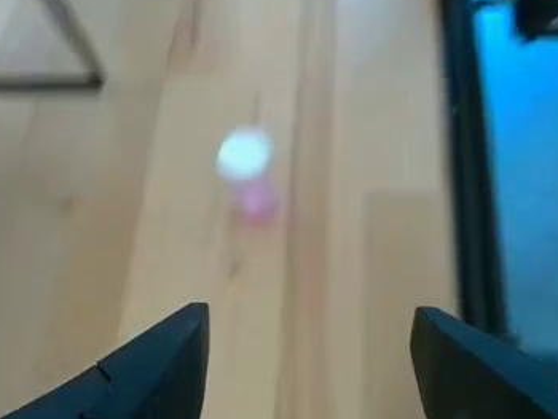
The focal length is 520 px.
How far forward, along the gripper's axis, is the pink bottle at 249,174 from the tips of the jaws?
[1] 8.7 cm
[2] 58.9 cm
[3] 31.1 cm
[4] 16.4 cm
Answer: 4
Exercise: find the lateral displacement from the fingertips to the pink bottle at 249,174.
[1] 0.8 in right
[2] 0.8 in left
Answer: 2
